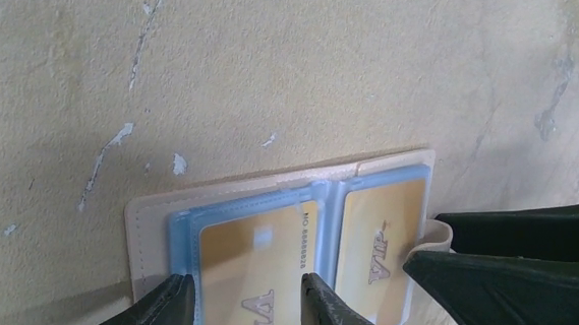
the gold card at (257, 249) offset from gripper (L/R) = 0.3 centimetres to the right
